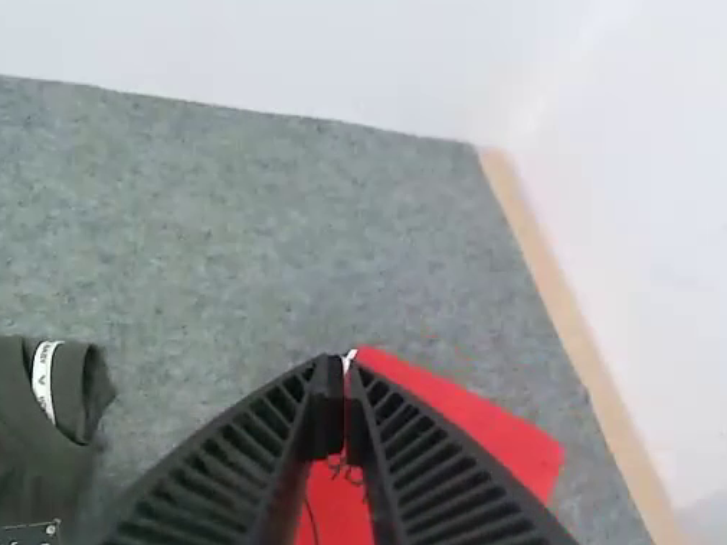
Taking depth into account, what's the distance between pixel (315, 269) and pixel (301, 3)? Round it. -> Roughly 21 centimeters in a straight line.
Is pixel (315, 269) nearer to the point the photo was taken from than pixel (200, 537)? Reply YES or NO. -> NO.
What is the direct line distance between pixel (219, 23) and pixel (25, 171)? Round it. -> About 18 centimeters, straight-line.
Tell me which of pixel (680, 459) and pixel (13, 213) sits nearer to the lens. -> That's pixel (13, 213).
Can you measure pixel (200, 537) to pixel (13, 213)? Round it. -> It comes to 43 centimeters.
